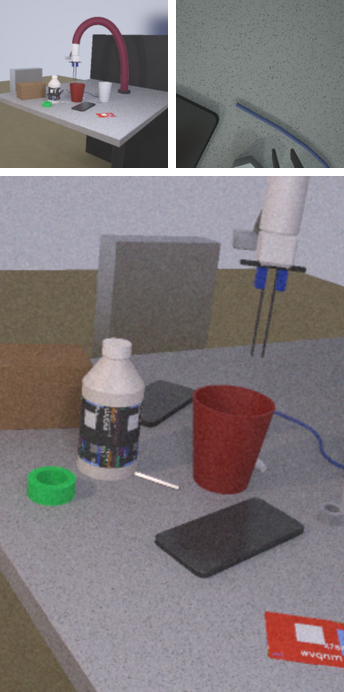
Looking at this photo, what's the depth of the point at 203,28 in millimeters? No need to be exact. Spell it out.
=> Two hundred nine millimetres.
Depth of the phone at 180,132 from the viewer in millimeters? No need to be exact. Spell it out.
=> Two hundred three millimetres.
From the camera, how far is the point at 296,49 in millimeters? No need to be exact. Spell it out.
=> Two hundred ten millimetres.
Depth reading at the point at 203,139 in millimeters? No need to be exact. Spell it out.
=> Two hundred three millimetres.
Distance of the point at 295,119 from the lens in millimeters? No need to be exact. Spell it out.
=> Two hundred eleven millimetres.
In this picture, how far from the camera is the point at 283,75 in millimeters? No need to be exact. Spell it out.
=> Two hundred ten millimetres.
Between the phone at 180,132 and the point at 283,75, how far is it in millimeters? No need to be exact. Spell it out.
=> One hundred forty-six millimetres.
does the camera sit more than 90 millimetres from the point at 314,165
Yes or no?
=> Yes.
